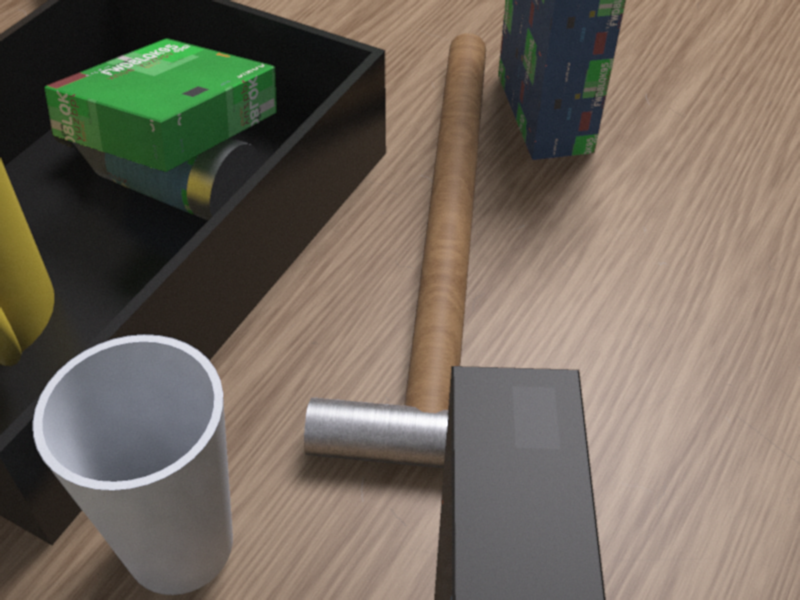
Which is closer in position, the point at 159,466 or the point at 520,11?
the point at 159,466

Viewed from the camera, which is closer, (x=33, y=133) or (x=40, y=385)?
(x=40, y=385)

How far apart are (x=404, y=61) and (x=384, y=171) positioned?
115 mm

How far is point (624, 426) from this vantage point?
17.91 inches

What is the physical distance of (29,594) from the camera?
1.307 ft

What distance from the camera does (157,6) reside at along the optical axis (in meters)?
0.590

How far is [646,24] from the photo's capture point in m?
0.681

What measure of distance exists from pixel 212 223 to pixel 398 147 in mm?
185

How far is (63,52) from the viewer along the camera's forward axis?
0.581m

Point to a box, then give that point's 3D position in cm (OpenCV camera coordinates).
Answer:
[162,103], at (-11.8, -9.8, 47.0)

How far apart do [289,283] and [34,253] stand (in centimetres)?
13.0

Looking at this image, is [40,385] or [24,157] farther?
[24,157]

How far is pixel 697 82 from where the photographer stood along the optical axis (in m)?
0.636

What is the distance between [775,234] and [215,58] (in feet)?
1.091

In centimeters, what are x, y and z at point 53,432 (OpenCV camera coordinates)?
(-12.4, 4.8, 33.9)

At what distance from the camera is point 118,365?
0.360m

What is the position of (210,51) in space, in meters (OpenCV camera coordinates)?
(-0.107, -0.141, 0.535)

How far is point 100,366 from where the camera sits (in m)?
0.356
